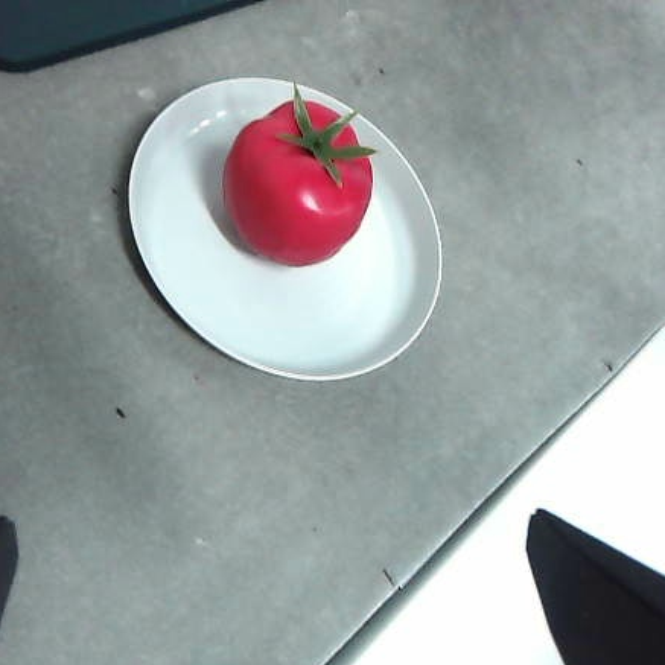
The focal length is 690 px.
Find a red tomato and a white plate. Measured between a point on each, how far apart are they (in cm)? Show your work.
Red tomato: pixel (295, 213), depth ≈ 33.4 cm
White plate: pixel (329, 320), depth ≈ 39.2 cm
Offset across the image ≈ 5.2 cm
Depth offset = 39.2 - 33.4 = 5.8 cm
Straight-line distance = √(offset across the image² + depth offset²) = √(5.2² + 5.8²) = 7.8 cm
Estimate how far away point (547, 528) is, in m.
0.11
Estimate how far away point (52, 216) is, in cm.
35.6
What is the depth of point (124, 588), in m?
0.31
